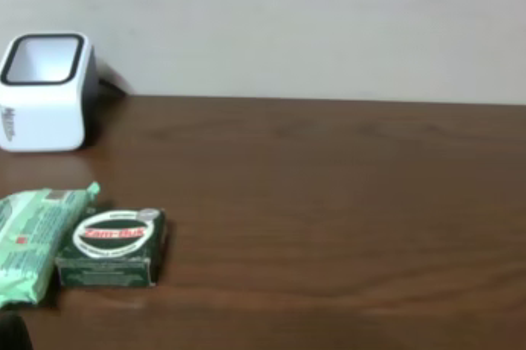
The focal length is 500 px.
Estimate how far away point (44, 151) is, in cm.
48.6
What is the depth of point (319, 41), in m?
0.578
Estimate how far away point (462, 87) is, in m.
0.603
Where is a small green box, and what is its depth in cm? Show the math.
Position in the image: (109, 257)
Edge pixels: (63, 248), (162, 248)
Apparent span = 162 - 63 = 99 px
True span ≈ 6.4 cm
Depth = focal length × true span / apparent span = 500 × 6.4 / 99 = 32.3 cm
